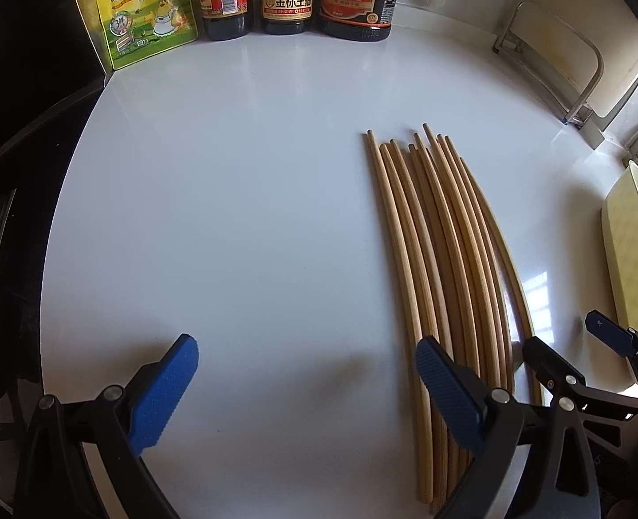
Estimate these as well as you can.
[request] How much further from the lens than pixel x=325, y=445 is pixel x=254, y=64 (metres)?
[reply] 0.107 m.
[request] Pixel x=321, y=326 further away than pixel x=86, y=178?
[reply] Nope.
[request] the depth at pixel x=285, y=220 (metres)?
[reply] 0.149 m.
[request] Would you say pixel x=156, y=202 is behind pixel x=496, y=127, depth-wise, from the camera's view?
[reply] Nope.
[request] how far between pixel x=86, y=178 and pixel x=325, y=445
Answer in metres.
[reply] 0.251 m.
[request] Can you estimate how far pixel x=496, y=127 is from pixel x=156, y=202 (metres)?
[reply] 0.313 m.
